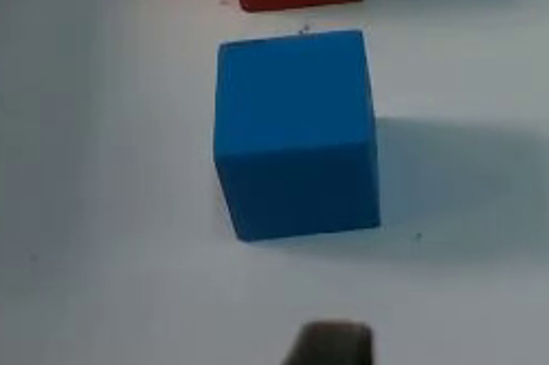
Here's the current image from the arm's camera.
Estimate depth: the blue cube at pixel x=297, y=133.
I'd estimate 41.4 cm.
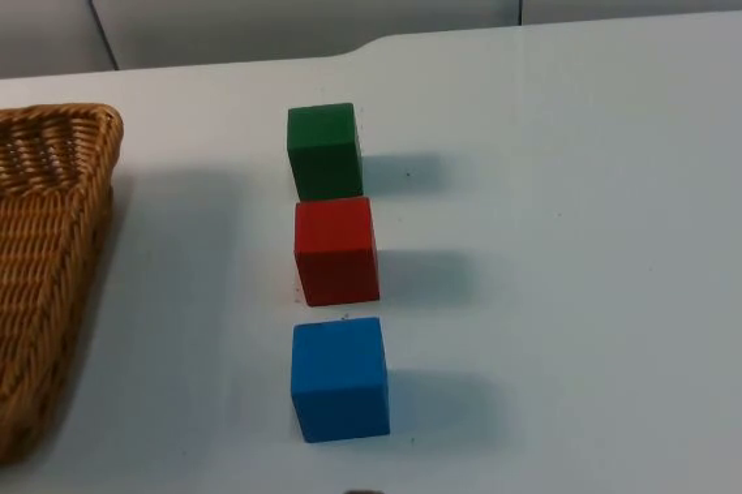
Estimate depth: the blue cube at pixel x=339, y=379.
I'd estimate 41.3 cm.
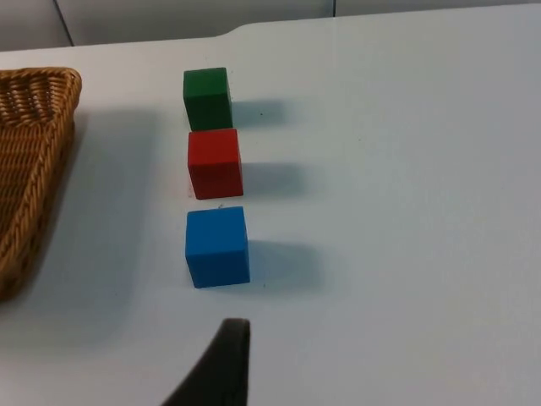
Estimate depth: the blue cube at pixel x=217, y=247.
I'd estimate 41.3 cm.
